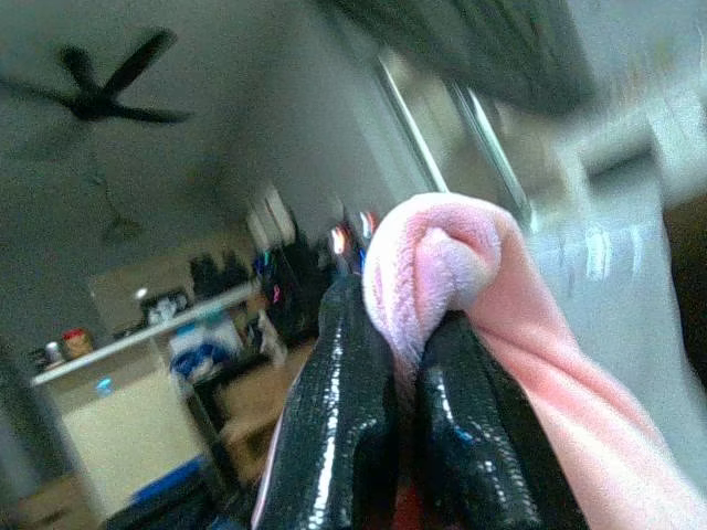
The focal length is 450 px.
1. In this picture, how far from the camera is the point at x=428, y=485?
about 65 mm
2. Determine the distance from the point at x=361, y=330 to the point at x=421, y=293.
about 12 mm
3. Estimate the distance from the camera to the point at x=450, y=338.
about 69 mm
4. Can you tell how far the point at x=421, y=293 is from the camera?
about 74 mm
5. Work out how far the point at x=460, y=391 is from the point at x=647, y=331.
about 526 mm
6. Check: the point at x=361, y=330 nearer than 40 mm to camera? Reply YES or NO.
NO
